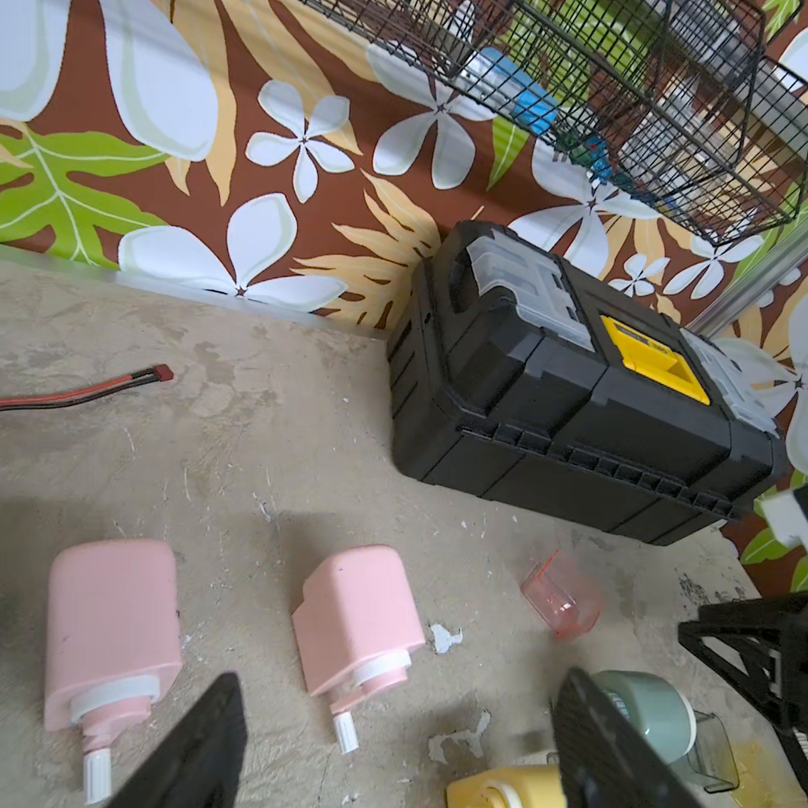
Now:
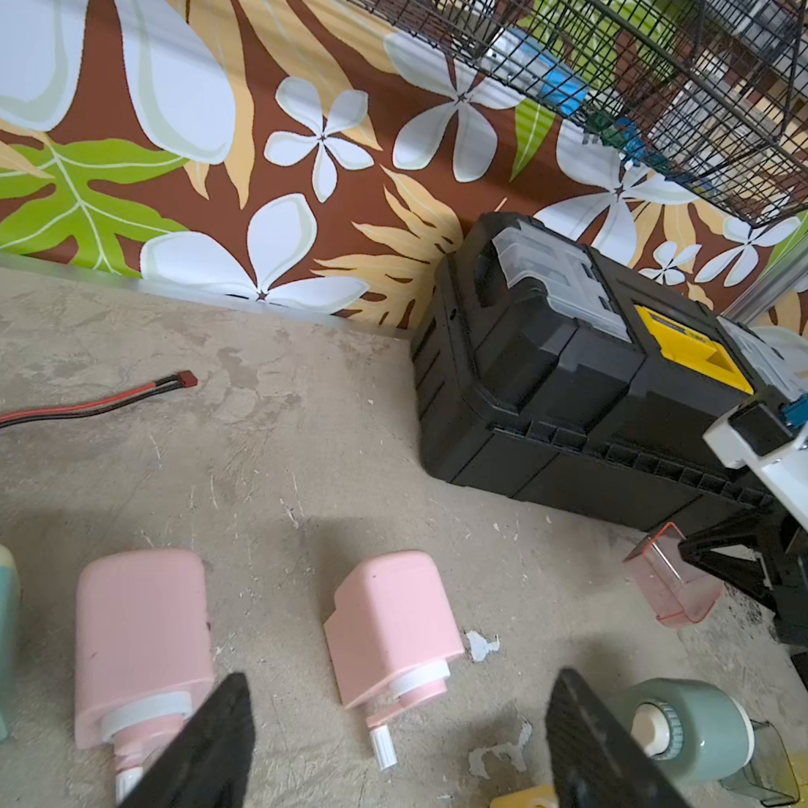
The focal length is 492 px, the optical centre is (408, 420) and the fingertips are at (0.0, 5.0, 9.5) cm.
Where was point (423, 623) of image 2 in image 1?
[387, 615]
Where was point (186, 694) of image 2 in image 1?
[155, 678]
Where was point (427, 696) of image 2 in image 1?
[388, 684]
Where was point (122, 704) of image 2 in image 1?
[91, 686]
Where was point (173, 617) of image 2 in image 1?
[144, 605]
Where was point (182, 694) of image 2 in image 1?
[150, 678]
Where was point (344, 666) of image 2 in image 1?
[310, 655]
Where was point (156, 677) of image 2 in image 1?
[125, 661]
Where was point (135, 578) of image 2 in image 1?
[108, 567]
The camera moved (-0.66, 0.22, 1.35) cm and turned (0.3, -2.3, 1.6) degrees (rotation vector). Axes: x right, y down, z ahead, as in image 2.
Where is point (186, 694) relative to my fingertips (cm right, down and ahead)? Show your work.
In image 1: (155, 678)
Lens distortion: small
Without the rotation = (155, 678) rotated by (-0.3, 2.3, -1.6) degrees = (186, 683)
Parallax in y = 683 − 694 = -11 px
Pixels from centre = 683 − 420 = 263 px
Depth = (focal length × move down − pixels from centre × move ahead) ÷ parallax = (492 × 0.22 − 263 × 1.35) ÷ (-11) = (108.24 − 355.05) ÷ (-11) = -246.81 ÷ (-11) = 22.4 cm
Right of the camera ≈ -10.2 cm
Down from the camera ≈ 11.7 cm
Offset = (right, down, depth) − fingertips = (-10.2, 11.7, 22.4) − (0.0, 5.0, 9.5) = (-10.2, 6.7, 12.9) cm
Between the fingers? no
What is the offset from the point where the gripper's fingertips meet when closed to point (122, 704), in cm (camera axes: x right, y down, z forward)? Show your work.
In image 1: (91, 686)
Lens distortion: small
Without the rotation = (91, 686) rotated by (-0.3, 2.3, -1.6) degrees = (125, 691)
Parallax in y = 691 − 704 = -13 px
Pixels from centre = 691 − 420 = 271 px
Depth = (focal length × move down − pixels from centre × move ahead) ÷ parallax = (492 × 0.22 − 271 × 1.35) ÷ (-13) = (108.24 − 365.85) ÷ (-13) = -257.61 ÷ (-13) = 19.8 cm
Right of the camera ≈ -11.5 cm
Down from the camera ≈ 10.7 cm
Offset = (right, down, depth) − fingertips = (-11.5, 10.7, 19.8) − (0.0, 5.0, 9.5) = (-11.5, 5.7, 10.3) cm
Between the fingers? no
